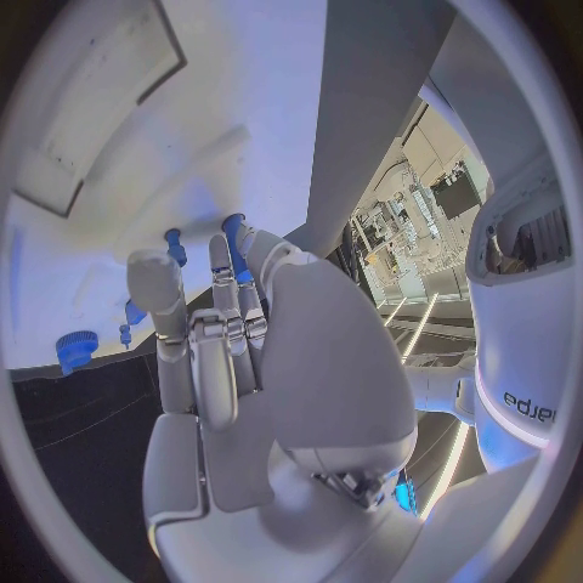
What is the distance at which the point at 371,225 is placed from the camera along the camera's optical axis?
294.9cm

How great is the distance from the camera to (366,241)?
269.6cm

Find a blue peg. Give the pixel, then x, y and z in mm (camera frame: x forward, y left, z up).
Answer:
(233,235), at (120, 40, 34)

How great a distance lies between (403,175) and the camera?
1.824 metres

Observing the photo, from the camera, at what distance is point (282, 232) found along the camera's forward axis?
216 millimetres

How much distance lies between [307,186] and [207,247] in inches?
4.32

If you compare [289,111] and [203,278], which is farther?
[203,278]

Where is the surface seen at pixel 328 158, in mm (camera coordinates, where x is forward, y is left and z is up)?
(131, -40, 98)

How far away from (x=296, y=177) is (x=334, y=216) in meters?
0.173

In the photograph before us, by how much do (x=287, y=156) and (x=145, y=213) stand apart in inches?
3.88

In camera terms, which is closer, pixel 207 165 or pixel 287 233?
pixel 207 165

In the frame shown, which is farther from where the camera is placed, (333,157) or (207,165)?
(333,157)

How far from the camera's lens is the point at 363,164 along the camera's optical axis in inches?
6.78

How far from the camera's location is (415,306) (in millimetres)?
3301

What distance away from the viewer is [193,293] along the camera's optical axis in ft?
0.689

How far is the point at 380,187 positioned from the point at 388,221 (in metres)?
0.966

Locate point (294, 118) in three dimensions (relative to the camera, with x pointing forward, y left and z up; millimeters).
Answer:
(79, -5, 84)

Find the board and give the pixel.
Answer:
(146, 182)

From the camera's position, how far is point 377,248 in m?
2.763
